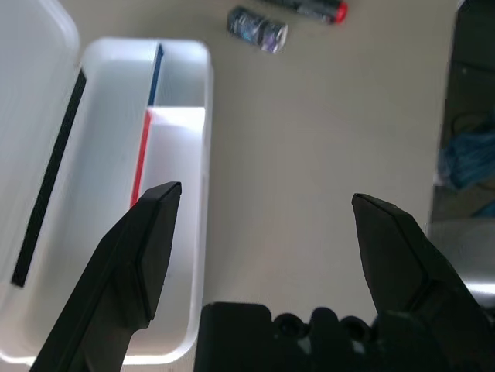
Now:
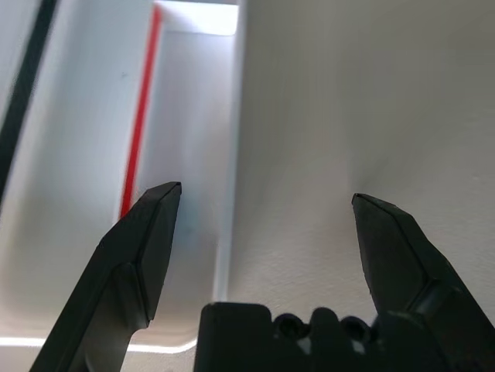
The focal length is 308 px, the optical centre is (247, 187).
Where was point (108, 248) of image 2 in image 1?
on the gripper
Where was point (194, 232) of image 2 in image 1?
[173, 271]
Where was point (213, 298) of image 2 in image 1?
[186, 320]
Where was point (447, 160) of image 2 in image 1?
hidden
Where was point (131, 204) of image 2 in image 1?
hidden
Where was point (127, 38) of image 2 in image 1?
[126, 131]
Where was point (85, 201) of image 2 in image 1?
hidden
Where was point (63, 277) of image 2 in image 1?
hidden
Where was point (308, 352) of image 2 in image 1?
on the gripper
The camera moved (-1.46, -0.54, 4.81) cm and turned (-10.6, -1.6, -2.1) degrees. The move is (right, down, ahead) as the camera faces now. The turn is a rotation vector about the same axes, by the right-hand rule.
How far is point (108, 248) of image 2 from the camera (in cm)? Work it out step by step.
Same point in image 1: it moves with the camera, so can't triangulate
Depth by eye ≈ 8.0 cm
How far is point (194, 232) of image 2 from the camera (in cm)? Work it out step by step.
Same point in image 1: (173, 271)
Lens distortion: small
With the camera's turn undone = (173, 271) rotated by (10.6, 1.6, 2.1) degrees = (182, 209)
Disparity in y = 209 - 232 = -23 px
Pixels from centre = 209 - 187 = 22 px
Depth = (focal length × move down - pixels from centre × move ahead) / disparity = (308 × (-0.54) - 22 × 4.81) / (-23) = (-166.32 - 105.82) / (-23) = -272.14 / (-23) = 11.8 cm
